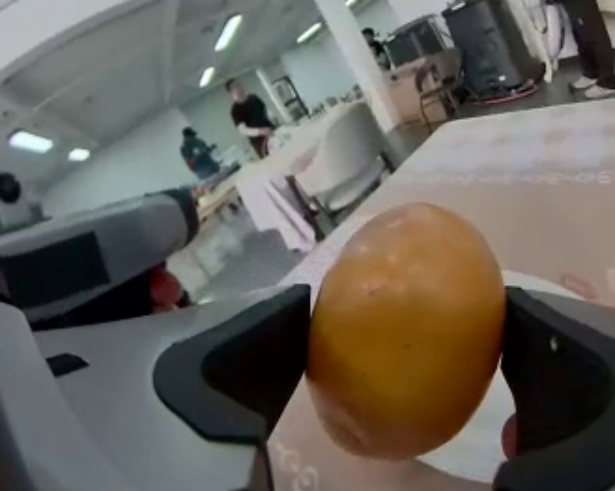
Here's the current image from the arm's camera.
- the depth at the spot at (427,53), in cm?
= 193.9
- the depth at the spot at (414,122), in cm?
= 236.1
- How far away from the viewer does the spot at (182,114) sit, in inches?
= 187.8
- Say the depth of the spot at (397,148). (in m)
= 2.208
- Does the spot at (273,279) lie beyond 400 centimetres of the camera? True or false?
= false
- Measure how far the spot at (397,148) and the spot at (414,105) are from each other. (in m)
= 0.475
